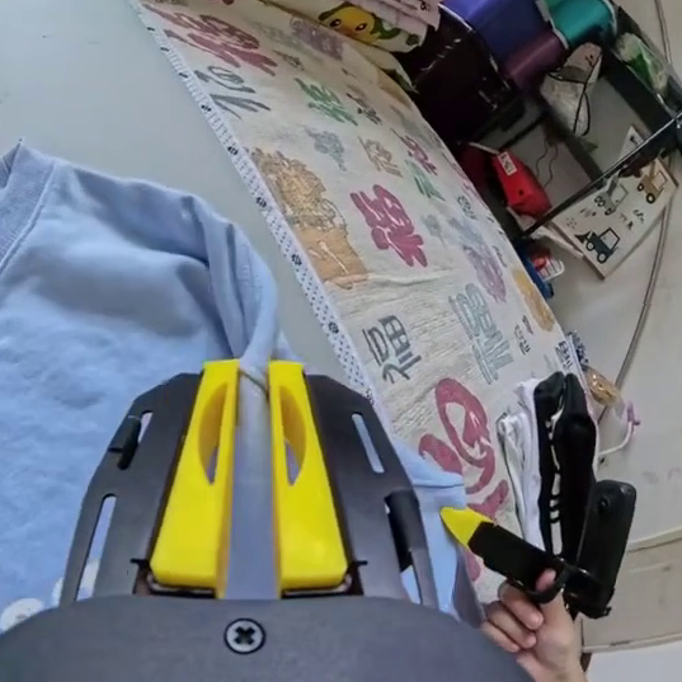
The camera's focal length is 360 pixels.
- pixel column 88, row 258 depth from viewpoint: 16.6 centimeters
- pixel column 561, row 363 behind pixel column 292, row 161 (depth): 49.1 centimeters
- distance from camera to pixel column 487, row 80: 132.8 centimeters
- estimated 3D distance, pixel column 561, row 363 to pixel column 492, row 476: 60.4 centimeters
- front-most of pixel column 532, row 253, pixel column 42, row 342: pixel column 42, row 342
